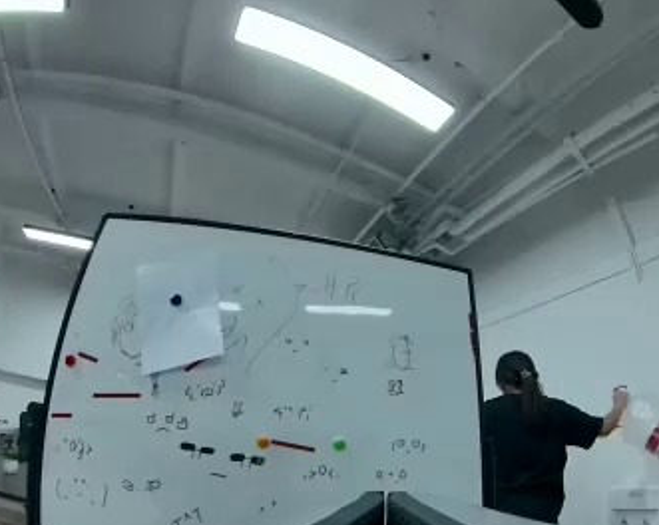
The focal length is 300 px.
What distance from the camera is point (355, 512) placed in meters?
0.074

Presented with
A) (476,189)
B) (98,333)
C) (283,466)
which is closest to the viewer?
(283,466)

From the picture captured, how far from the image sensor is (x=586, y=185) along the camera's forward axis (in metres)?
1.955

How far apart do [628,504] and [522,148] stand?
264.3 cm

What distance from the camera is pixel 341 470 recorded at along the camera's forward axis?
59.5 centimetres

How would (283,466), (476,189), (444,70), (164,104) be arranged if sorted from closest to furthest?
(283,466) → (444,70) → (164,104) → (476,189)

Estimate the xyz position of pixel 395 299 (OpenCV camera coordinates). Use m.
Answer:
(0.192, 0.105, 0.869)

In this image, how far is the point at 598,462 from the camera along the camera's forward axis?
3.824ft

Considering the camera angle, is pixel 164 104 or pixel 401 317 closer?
pixel 401 317

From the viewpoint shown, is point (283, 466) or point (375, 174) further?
point (375, 174)

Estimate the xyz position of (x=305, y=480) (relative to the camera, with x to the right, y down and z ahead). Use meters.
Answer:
(-0.071, 0.492, 0.573)

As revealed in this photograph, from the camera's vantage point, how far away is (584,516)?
105.2 cm

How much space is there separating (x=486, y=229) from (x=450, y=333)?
1797 mm

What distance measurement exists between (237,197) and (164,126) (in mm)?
975

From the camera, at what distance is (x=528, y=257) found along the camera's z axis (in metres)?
2.348

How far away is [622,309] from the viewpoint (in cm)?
146.1

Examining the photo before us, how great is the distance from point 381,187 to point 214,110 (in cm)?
156.3

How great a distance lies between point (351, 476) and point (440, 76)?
88.84 inches

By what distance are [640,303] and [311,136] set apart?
274.9 cm

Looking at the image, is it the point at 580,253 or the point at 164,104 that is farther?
the point at 164,104

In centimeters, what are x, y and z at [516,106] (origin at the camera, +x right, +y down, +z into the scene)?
(140.0, -132.5, 210.5)

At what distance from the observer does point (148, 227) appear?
2.854ft

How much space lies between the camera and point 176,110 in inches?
95.97
